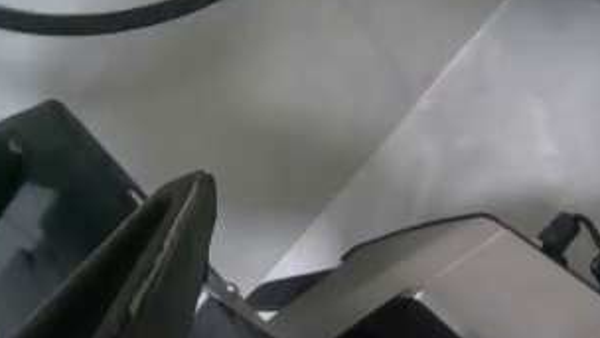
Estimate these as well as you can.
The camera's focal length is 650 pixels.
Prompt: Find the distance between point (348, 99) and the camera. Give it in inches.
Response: It's 36.4 inches away.

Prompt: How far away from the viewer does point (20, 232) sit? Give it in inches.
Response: Close to 19.7 inches.

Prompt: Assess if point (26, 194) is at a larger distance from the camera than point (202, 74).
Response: No.

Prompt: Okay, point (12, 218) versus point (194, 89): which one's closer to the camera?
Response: The nearer one is point (12, 218).

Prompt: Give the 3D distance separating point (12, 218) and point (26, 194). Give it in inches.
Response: Close to 0.8 inches.

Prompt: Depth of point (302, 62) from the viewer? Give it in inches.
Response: It's about 33.6 inches away.

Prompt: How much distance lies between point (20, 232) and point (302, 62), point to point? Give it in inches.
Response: I'd say 17.5 inches.

